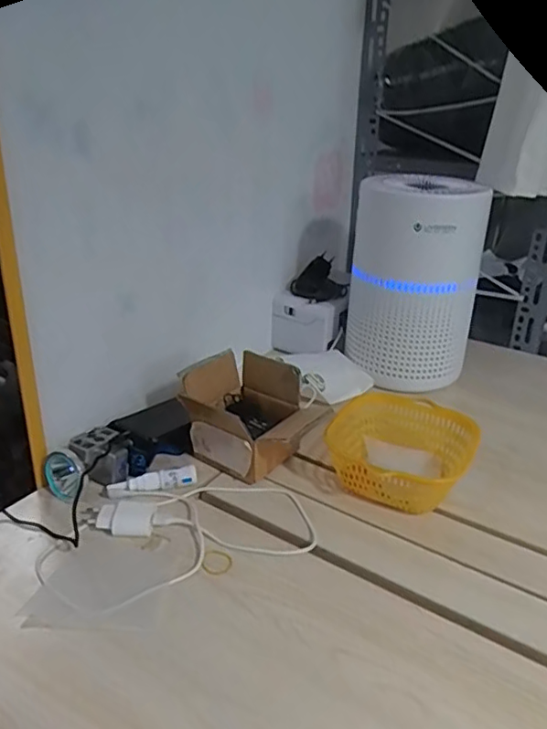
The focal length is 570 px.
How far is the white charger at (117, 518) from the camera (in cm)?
58.9
